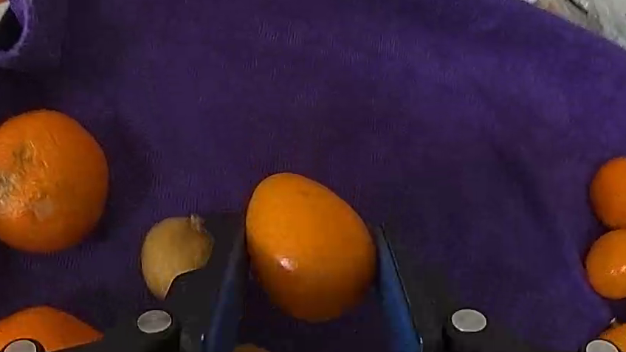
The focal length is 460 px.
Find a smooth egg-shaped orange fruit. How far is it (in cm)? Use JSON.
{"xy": [310, 248], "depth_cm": 10.5}
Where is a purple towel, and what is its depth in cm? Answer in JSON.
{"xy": [224, 52], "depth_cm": 17.2}
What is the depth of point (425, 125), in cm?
18.2
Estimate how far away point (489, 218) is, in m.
0.168
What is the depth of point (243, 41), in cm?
17.6
